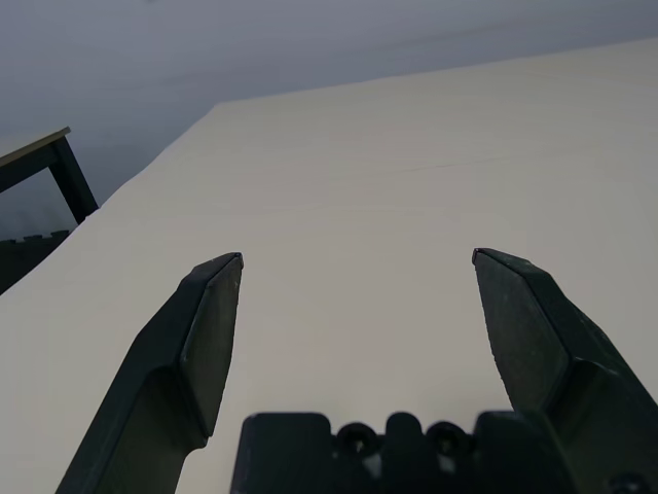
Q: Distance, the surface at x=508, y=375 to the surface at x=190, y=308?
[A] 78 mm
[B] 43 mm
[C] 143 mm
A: A
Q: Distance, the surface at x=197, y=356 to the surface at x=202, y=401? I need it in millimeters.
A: 10 mm
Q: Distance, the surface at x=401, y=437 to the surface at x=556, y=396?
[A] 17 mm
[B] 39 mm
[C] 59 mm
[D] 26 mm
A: B
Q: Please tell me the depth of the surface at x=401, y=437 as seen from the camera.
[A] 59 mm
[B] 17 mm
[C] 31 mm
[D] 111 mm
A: A
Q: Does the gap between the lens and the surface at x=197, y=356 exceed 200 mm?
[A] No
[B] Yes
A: A
